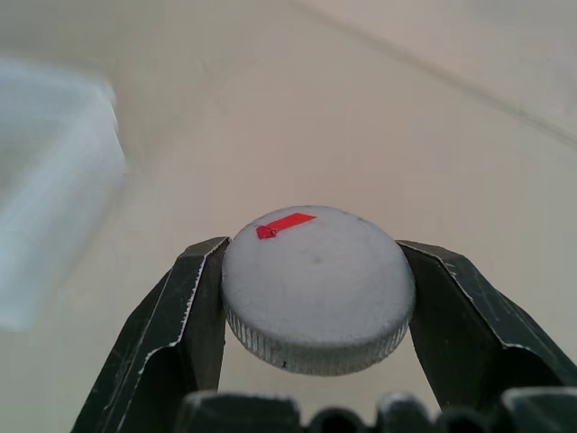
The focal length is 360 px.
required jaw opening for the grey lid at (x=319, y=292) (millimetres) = 44
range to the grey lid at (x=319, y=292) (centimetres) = 7.8
